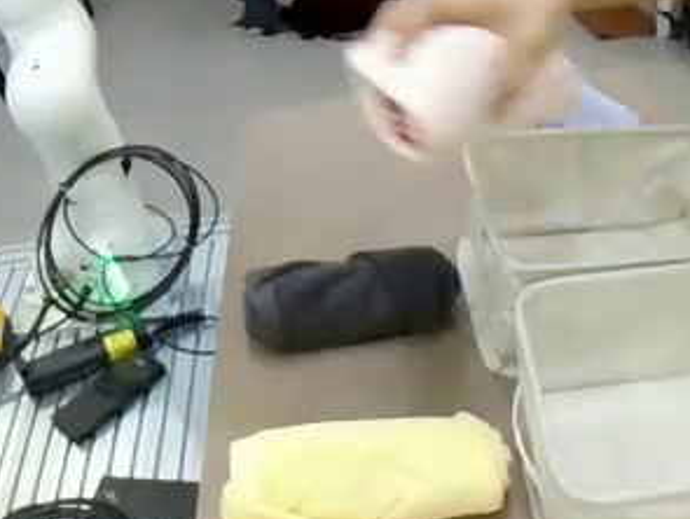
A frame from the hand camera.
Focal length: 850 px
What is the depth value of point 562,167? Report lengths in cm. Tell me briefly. Seen from the camera, point 562,167 lies at a depth of 89.0 cm.
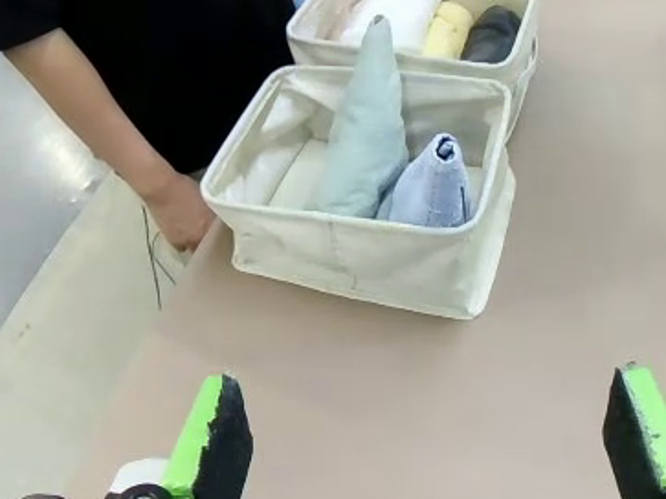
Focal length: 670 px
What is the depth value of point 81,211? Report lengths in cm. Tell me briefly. Seen from the camera, point 81,211 lies at a depth of 211.9 cm.
